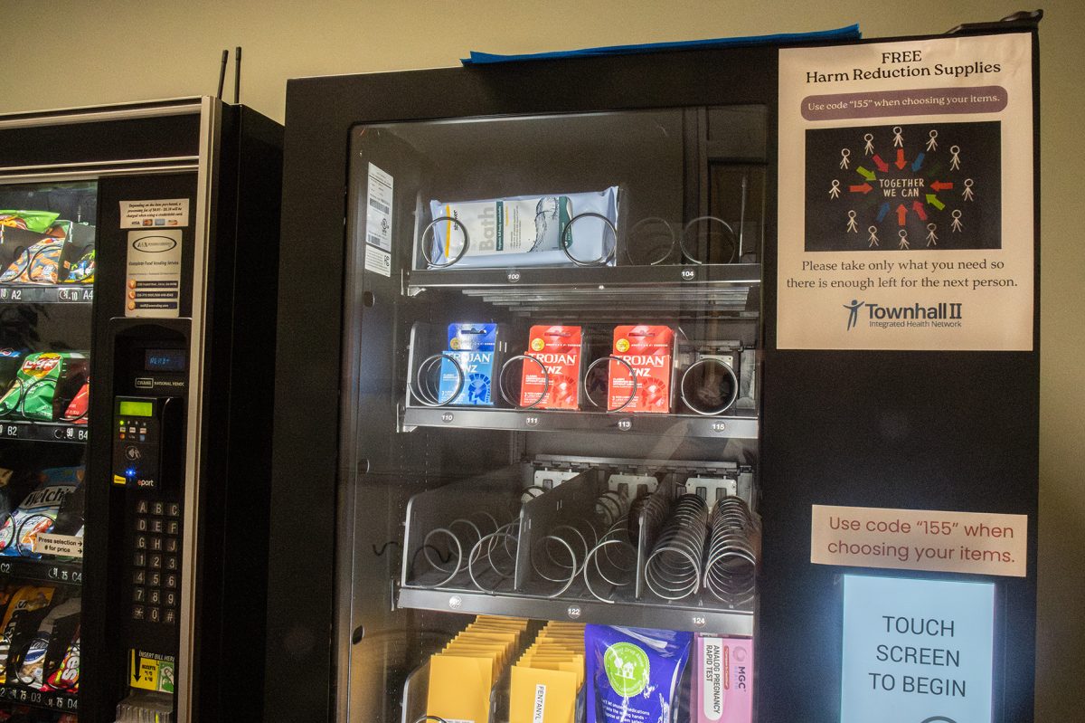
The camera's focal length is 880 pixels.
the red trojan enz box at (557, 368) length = 10 cm
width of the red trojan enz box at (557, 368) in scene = 7 cm
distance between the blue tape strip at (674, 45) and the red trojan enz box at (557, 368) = 37 cm
